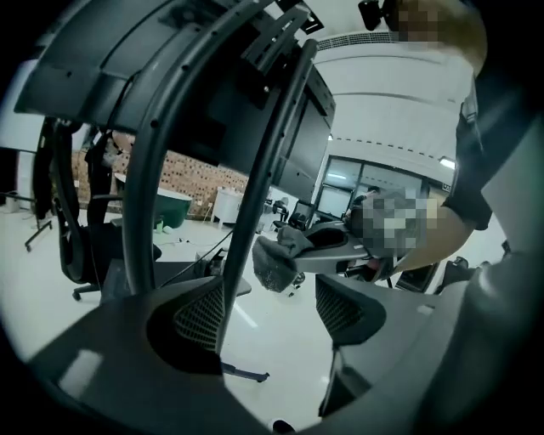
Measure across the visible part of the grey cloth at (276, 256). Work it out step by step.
Actual size ≈ 8.2 cm
Edge pixels: (261, 284), (293, 228)
Apparent size = √((293 - 261)² + (284 - 228)²) = 64 px
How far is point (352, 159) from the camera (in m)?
3.043
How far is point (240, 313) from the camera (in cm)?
89.4
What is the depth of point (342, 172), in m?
3.218
